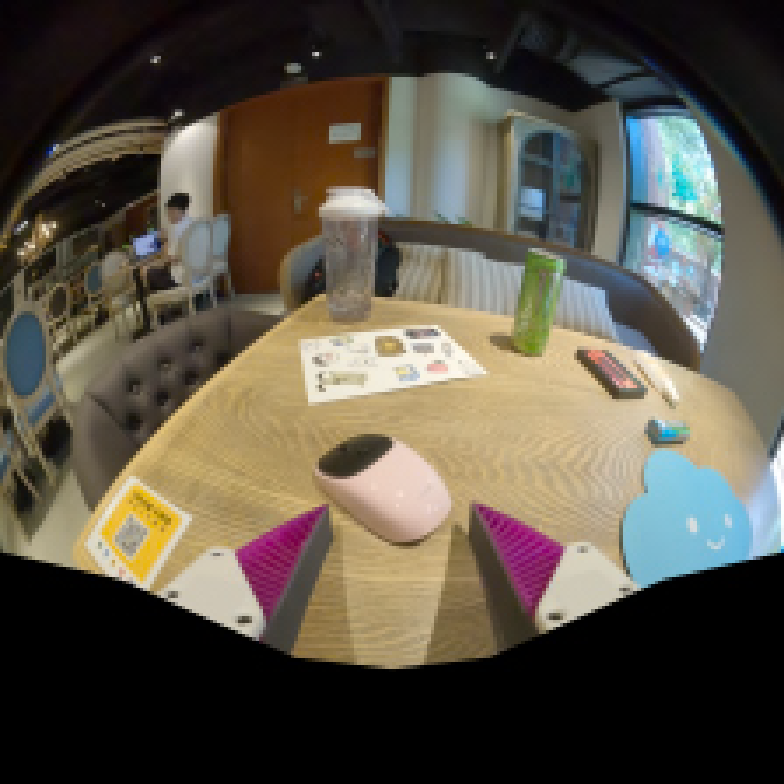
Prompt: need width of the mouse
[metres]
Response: Approx. 0.062 m.

